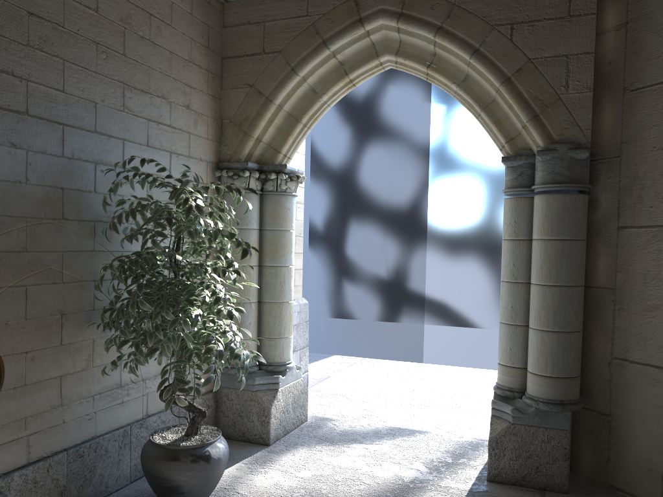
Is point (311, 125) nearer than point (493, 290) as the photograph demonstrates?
Yes

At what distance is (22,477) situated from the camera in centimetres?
230

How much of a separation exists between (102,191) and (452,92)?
1962 mm

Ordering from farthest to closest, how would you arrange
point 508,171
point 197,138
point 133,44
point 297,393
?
point 297,393 → point 197,138 → point 508,171 → point 133,44

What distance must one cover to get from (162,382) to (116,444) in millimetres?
725

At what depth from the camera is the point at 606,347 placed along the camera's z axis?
2993 mm

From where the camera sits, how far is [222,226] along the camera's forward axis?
9.25ft

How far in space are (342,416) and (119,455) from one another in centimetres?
176

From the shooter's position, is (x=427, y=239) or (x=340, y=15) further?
(x=427, y=239)

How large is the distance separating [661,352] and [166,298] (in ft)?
7.50

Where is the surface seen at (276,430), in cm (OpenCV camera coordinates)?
(-34, 97, 358)

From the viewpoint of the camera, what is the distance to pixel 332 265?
5.35m

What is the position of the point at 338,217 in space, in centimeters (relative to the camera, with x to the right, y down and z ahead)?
(6, -54, 531)

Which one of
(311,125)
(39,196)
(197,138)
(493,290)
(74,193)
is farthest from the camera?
(493,290)

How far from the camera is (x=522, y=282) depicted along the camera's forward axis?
314 centimetres

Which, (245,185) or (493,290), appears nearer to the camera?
(245,185)

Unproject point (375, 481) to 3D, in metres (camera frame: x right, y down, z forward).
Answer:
(0.23, 1.08, 3.01)

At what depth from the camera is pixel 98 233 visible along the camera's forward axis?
266 cm

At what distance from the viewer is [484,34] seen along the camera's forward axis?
9.83 feet

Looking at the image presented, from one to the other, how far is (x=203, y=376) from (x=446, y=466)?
60.3 inches

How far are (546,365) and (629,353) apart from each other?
406 mm

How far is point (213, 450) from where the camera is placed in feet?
8.59

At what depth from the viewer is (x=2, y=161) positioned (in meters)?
2.19
